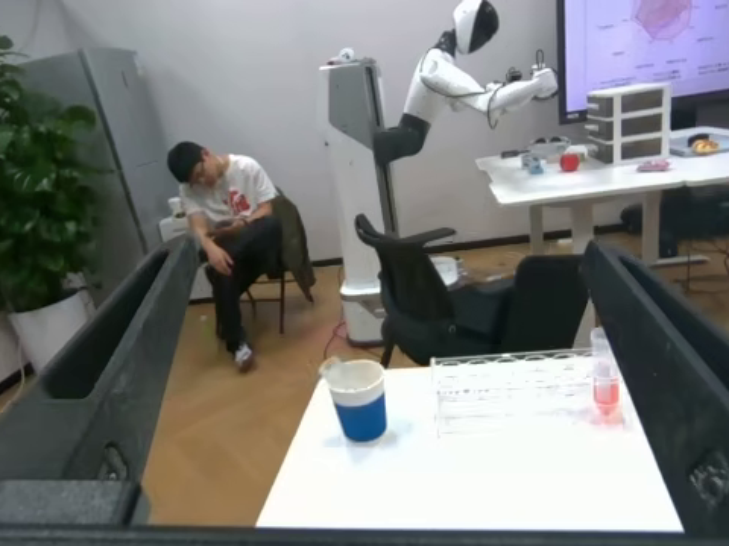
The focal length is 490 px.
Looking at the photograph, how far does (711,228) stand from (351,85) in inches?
94.80

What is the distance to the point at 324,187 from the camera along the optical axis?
3.516 m

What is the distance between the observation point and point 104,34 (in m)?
3.269

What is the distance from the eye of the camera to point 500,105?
1.731 m

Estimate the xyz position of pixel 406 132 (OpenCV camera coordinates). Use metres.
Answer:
(0.174, -0.590, 2.069)

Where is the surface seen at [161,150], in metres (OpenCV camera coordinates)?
(-1.419, -0.856, 3.373)

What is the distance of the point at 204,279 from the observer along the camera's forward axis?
3414 millimetres

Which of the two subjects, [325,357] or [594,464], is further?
[325,357]

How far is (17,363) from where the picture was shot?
104.69 inches

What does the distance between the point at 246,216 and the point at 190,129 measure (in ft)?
4.096

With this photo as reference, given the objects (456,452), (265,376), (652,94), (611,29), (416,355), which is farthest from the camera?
(611,29)

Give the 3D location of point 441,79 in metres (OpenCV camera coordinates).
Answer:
(0.291, -0.739, 1.877)

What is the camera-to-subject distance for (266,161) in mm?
3479

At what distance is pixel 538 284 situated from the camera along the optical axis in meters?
1.169

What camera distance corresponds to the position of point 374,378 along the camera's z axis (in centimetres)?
64.8

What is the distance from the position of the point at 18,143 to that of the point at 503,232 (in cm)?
295.9

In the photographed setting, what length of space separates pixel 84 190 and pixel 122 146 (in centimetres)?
45.9

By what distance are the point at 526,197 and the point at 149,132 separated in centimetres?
261.7

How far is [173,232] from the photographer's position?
3192mm

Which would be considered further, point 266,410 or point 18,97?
point 18,97

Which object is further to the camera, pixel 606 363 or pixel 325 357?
pixel 325 357

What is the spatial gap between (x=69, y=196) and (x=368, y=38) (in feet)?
6.633

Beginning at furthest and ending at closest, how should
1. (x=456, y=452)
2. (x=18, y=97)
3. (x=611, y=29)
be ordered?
1. (x=611, y=29)
2. (x=18, y=97)
3. (x=456, y=452)
